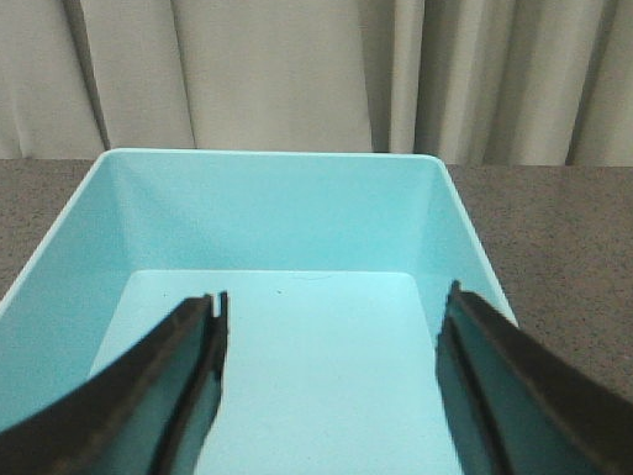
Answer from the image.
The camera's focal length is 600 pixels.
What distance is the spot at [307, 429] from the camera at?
14.1 inches
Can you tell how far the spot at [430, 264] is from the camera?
17.1 inches
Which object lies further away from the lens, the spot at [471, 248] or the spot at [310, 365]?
the spot at [310, 365]
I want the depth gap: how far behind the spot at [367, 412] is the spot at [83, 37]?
8.0 inches
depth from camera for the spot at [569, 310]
18.1 inches
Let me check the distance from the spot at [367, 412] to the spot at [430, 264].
4.6 inches
